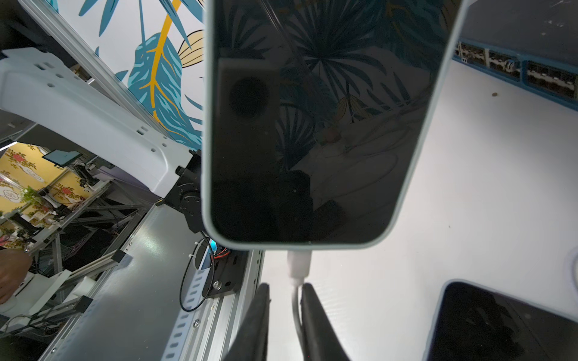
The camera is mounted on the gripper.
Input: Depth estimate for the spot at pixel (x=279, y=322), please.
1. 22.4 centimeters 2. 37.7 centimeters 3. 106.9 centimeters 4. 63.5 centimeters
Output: 1
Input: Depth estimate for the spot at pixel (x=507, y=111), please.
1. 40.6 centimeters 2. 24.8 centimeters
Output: 2
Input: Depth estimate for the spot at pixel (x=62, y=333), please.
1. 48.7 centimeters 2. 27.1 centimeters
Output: 1
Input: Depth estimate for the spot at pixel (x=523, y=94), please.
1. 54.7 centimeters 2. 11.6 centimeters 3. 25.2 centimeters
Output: 3
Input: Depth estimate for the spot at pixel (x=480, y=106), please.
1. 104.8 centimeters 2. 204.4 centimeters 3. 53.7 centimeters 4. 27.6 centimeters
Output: 4
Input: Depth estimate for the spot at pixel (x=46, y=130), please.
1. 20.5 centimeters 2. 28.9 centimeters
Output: 1
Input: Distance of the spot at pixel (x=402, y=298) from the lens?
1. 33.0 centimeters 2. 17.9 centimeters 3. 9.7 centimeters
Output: 2
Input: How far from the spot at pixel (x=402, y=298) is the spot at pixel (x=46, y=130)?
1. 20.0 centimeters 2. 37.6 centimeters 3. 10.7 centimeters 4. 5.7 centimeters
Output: 2
